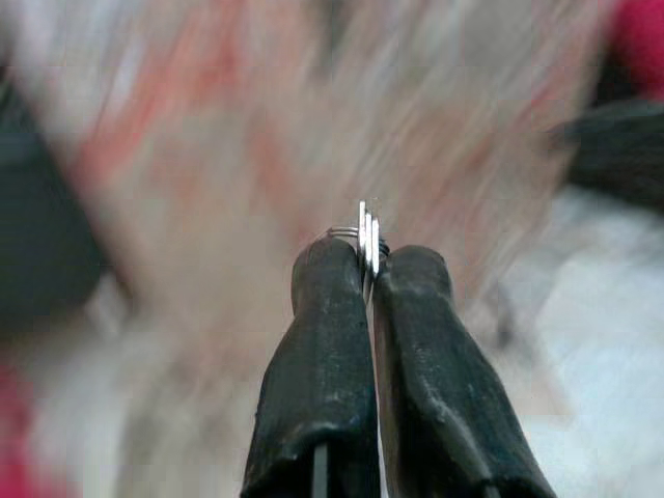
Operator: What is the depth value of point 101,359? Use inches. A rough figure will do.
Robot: 27in
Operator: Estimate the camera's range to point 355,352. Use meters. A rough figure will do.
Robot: 0.06m
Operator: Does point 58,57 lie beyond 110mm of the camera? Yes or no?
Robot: yes
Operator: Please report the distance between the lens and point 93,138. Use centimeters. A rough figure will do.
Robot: 24cm
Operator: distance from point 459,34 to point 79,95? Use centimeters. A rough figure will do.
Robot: 38cm
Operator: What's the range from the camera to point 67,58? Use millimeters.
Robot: 222mm
